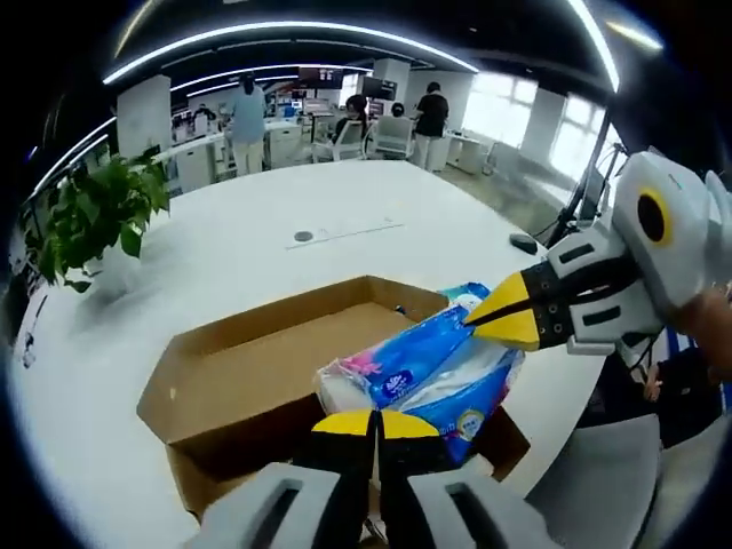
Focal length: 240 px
depth to pixel (352, 101):
169 centimetres
pixel (565, 366) distance from lens:
33 centimetres
3D dist pixel (368, 434) to the open shoe box at (246, 383):
17 centimetres
pixel (209, 307) depth estimate:
33 centimetres
depth at the blue tissue pack at (440, 372):
13 centimetres
